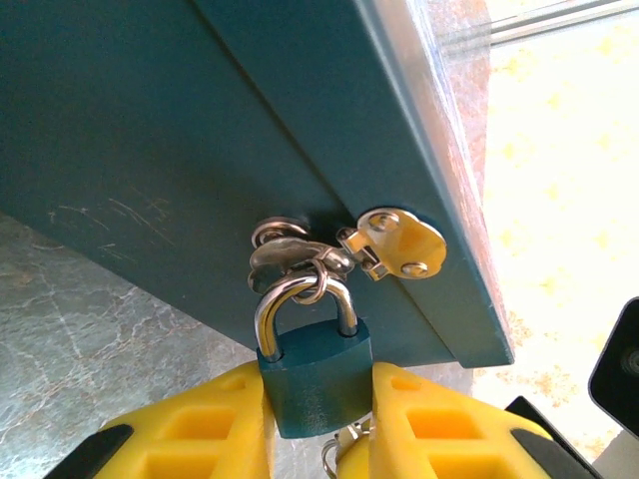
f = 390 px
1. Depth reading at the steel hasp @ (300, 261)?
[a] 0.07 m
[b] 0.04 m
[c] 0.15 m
a
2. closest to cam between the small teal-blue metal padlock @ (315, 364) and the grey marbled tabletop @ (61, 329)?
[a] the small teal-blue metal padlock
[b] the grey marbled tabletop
a
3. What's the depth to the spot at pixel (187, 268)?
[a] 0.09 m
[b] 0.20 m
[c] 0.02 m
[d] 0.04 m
a
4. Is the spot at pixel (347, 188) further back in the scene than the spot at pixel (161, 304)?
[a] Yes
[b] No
b
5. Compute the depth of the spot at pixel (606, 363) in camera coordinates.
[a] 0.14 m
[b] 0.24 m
a
